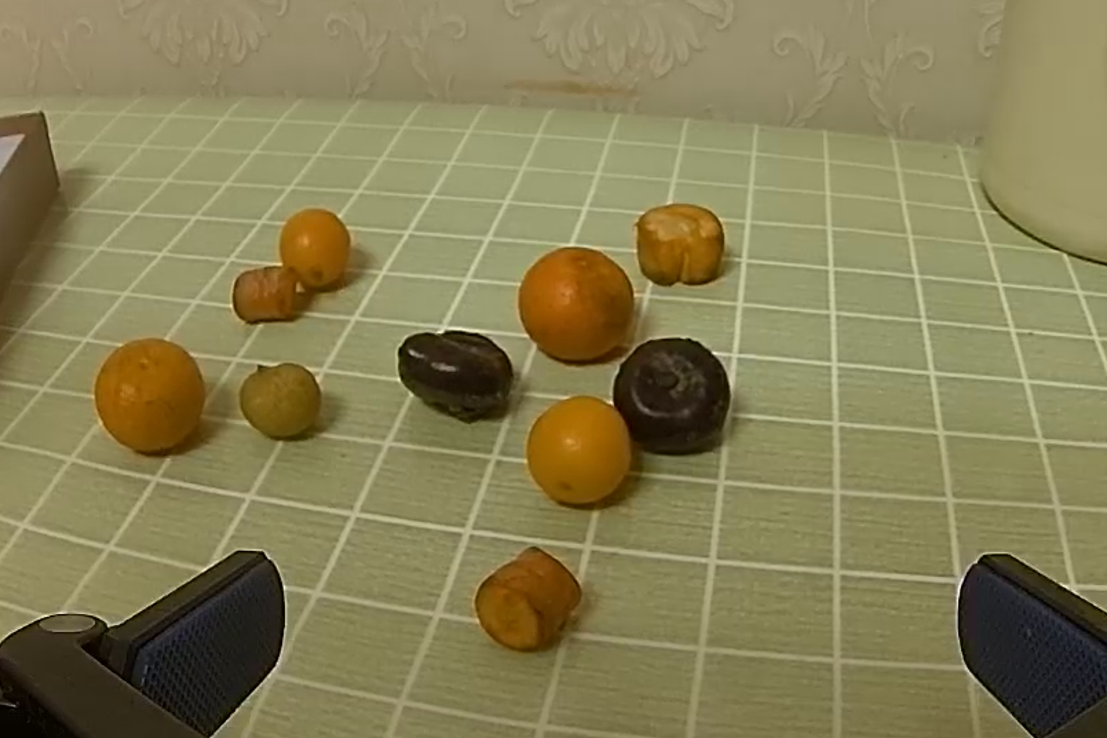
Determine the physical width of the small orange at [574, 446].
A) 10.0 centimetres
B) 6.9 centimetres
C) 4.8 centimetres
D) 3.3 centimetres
D) 3.3 centimetres
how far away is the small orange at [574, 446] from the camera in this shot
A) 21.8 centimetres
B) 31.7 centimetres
B) 31.7 centimetres
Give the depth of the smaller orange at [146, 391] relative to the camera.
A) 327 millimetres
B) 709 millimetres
A) 327 millimetres
